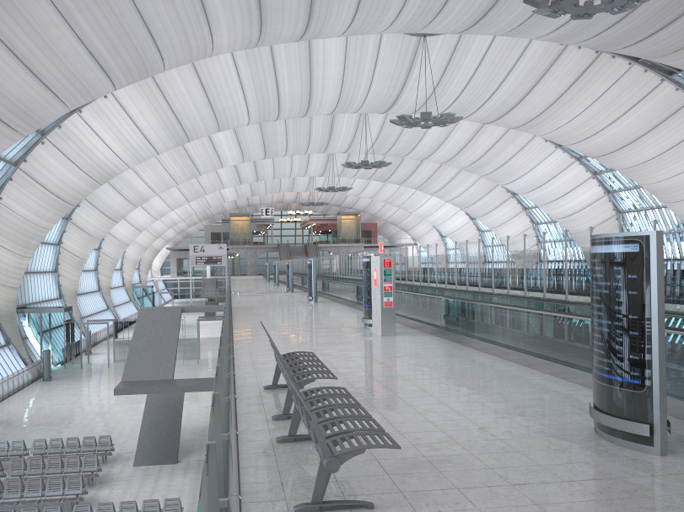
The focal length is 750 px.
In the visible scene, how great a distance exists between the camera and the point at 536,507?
4983mm

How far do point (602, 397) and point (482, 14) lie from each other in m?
27.3

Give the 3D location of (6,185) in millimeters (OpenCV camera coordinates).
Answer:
(-18569, -3892, 41390)

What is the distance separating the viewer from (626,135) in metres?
48.8

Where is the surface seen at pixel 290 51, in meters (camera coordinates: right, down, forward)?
(-2.85, -11.32, 41.55)

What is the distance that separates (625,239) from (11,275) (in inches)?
1758

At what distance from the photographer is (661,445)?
6207mm

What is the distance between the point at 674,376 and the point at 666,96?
4221 centimetres

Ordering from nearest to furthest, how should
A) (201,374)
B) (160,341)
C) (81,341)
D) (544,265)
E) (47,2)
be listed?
(544,265), (47,2), (160,341), (201,374), (81,341)

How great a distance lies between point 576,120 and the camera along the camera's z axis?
4879 centimetres

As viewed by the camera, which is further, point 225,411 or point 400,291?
point 400,291

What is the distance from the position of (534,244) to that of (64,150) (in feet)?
110

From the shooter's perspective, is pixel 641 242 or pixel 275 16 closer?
pixel 641 242

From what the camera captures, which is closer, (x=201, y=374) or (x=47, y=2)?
(x=47, y=2)

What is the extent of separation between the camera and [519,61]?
43962 mm

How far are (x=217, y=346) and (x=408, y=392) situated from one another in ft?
176

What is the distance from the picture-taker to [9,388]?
39.9 meters

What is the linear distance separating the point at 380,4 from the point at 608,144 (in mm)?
26634

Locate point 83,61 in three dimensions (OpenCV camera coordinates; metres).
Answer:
(-9.19, -6.95, 26.70)

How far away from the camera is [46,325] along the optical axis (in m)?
49.4

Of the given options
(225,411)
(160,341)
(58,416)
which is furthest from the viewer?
(58,416)

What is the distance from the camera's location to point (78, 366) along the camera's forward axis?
49599 millimetres

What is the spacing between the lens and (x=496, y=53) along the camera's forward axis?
43440 millimetres
